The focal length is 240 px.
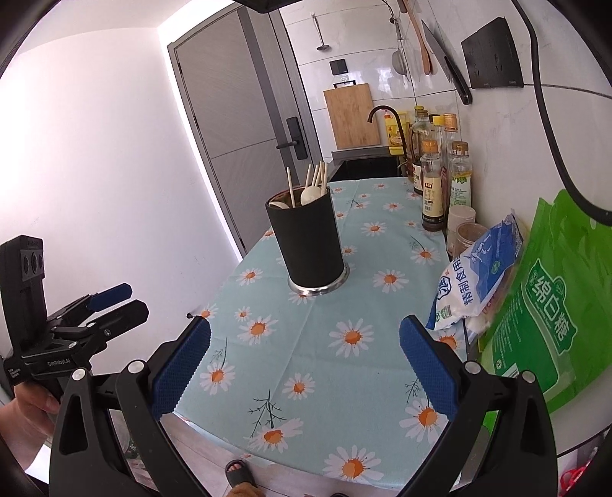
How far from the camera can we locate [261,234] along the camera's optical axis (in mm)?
1911

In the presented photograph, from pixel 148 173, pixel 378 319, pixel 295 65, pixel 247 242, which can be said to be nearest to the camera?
pixel 378 319

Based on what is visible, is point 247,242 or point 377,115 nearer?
point 377,115

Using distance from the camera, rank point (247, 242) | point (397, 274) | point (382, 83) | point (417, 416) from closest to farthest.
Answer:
point (417, 416)
point (397, 274)
point (382, 83)
point (247, 242)

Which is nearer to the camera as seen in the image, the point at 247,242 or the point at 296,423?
the point at 296,423

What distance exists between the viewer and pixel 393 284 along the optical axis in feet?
1.246

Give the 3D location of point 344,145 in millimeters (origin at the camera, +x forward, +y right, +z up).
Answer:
(1236, 237, 621)

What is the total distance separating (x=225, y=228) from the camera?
1974 millimetres

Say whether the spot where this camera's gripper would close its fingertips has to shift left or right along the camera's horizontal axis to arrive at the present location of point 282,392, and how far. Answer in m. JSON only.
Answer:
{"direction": "left", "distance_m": 0.028}

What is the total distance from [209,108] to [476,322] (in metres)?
1.827

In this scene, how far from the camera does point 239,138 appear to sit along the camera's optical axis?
4.769ft

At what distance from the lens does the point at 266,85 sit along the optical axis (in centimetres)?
116.7

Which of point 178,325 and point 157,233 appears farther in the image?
point 178,325

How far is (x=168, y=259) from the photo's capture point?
4.815 feet

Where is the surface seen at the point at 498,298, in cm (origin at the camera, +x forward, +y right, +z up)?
(19.6, 22.3, -5.1)

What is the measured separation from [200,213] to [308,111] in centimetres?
111.8

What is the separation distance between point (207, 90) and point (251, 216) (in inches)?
41.61

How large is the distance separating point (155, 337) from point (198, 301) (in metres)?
0.484

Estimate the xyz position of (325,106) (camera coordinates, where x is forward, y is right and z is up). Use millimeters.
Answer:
(1147, 126, 838)

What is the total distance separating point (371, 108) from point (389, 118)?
11.9 cm

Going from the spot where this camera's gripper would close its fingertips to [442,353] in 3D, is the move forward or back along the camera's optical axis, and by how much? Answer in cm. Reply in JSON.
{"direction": "back", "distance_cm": 5.6}

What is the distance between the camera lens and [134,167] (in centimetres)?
115.0

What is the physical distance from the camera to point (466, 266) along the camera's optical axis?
0.891 feet

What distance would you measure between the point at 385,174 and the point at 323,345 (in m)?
1.116

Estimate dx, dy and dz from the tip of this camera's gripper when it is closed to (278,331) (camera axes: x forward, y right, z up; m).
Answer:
(0.232, -0.042, -0.087)

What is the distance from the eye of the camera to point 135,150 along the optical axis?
113.8 centimetres

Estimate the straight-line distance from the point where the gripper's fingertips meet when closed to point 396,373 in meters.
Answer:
0.200
